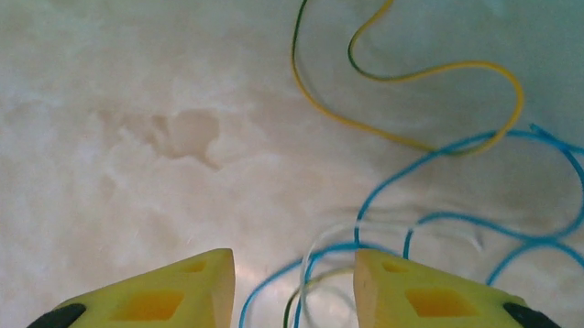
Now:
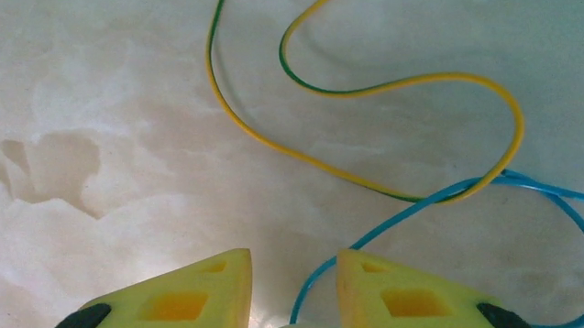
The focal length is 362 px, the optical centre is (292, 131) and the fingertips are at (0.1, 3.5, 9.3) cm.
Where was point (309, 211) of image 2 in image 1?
[368, 166]
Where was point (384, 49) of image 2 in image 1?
[426, 48]
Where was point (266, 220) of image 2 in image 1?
[337, 173]
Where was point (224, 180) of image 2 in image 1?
[306, 145]
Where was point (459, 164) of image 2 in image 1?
[477, 126]
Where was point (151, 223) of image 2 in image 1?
[255, 174]
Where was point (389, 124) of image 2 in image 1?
[427, 99]
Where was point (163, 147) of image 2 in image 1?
[263, 122]
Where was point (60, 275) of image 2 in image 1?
[191, 209]
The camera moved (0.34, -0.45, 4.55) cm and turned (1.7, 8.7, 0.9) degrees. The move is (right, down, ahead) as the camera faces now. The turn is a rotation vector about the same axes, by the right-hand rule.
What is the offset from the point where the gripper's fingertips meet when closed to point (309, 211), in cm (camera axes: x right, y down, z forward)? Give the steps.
Same point in image 1: (368, 166)
Lens distortion: small
Without the rotation = (368, 166) rotated by (-1.7, -8.7, -0.9) degrees = (313, 175)
Shift in y = 175 - 211 = -36 px
Pixels from centre = 175 - 131 = 44 px
Depth = (focal length × move down - pixels from centre × move ahead) / shift = (362 × (-0.45) - 44 × 4.55) / (-36) = (-162.9 - 200.2) / (-36) = -363.1 / (-36) = 10.1 cm
Right of the camera = (x - centre x) × depth / focal length = (309 - 292) × 10.1 / 362 = 0.5 cm
Down from the camera = (y - centre y) × depth / focal length = (211 - 131) × 10.1 / 362 = 2.2 cm
From the fingertips = (right, down, depth) - fingertips = (0.5, 2.2, 10.1) - (0.1, 3.5, 9.3) = (0.4, -1.3, 0.8) cm
Is that point where the fingertips would close? maybe
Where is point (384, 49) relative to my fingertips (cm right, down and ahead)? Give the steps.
Same point in image 1: (426, 48)
Lens distortion: small
Without the rotation = (426, 48) rotated by (-1.7, -8.7, -0.9) degrees = (365, 61)
Shift in x = 365 - 384 = -19 px
Pixels from centre = 365 - 292 = 73 px
Depth = (focal length × move right - pixels from centre × move ahead) / shift = (362 × 0.34 - 73 × 4.55) / (-19) = (123.08 - 332.15) / (-19) = -209.07 / (-19) = 11.0 cm
Right of the camera = (x - centre x) × depth / focal length = (384 - 292) × 11.0 / 362 = 2.8 cm
Down from the camera = (y - centre y) × depth / focal length = (49 - 131) × 11.0 / 362 = -2.5 cm
From the fingertips = (right, down, depth) - fingertips = (2.8, -2.5, 11.0) - (0.1, 3.5, 9.3) = (2.7, -6.0, 1.7) cm
Is that point where the fingertips would close? no
